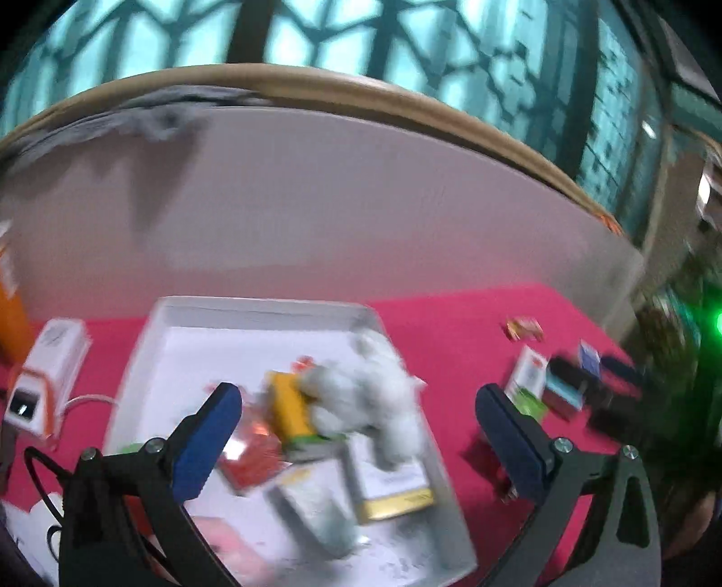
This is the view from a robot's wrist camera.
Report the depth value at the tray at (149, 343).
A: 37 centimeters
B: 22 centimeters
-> B: 22 centimeters
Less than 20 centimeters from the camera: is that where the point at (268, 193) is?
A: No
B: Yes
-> A: No
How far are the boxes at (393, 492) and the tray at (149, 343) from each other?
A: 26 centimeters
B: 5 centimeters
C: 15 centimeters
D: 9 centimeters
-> A: 26 centimeters
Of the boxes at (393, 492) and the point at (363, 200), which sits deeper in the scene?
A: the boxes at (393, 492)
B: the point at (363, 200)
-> B: the point at (363, 200)
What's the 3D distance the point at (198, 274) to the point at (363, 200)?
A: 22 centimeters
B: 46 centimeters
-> A: 22 centimeters
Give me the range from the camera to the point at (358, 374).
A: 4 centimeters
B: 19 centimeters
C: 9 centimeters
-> B: 19 centimeters
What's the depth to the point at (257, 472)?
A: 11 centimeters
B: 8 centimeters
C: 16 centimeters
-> C: 16 centimeters
